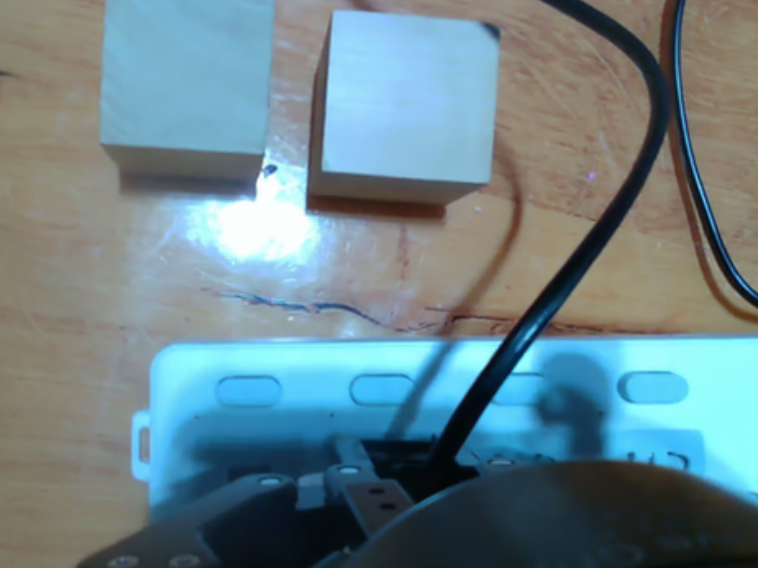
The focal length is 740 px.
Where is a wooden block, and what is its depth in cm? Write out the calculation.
Pixel: (189, 33)
Opposite edges: (101, 76), (268, 85)
Size in pixels = sqrt((268 - 101)^2 + (85 - 76)^2) = 167 px
Physical size: about 4.8 cm
Distance from the camera = focal length * physical size / size in pixels = 740 * 4.8 / 167 = 21.3 cm
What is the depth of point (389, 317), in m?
0.265
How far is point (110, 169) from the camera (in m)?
0.263
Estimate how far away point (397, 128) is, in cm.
21.8
